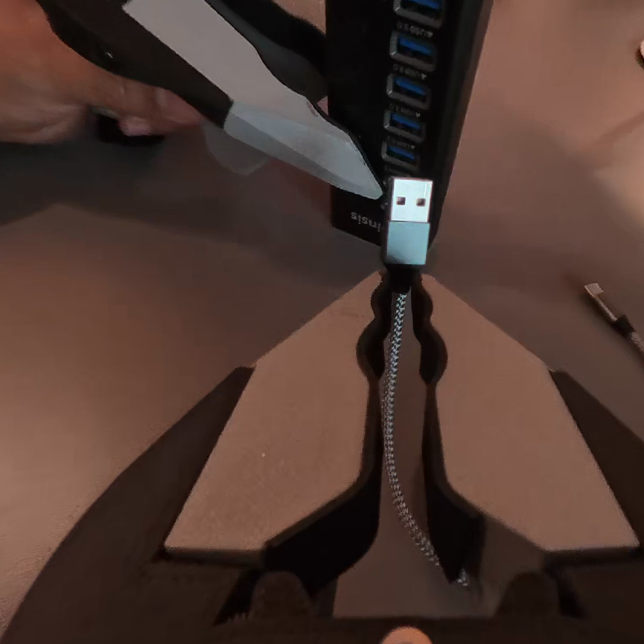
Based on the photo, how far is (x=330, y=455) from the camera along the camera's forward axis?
0.078 m

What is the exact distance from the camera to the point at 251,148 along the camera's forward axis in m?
0.205

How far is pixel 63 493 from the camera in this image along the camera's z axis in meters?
0.181

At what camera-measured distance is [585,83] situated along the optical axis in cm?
30.6

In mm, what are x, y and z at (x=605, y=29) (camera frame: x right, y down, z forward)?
(218, -225, 343)

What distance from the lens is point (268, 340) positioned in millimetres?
209

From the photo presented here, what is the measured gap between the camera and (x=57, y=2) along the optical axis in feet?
0.516

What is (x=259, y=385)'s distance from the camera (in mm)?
95

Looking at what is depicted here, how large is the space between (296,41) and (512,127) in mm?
151

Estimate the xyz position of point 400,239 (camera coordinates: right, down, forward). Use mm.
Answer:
(24, -25, 143)

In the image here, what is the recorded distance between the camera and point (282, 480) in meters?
0.075

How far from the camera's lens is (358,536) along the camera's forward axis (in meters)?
0.072

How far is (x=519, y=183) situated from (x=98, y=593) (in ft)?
0.858

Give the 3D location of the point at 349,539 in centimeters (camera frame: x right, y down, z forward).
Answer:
(0.5, 3.2, 7.1)
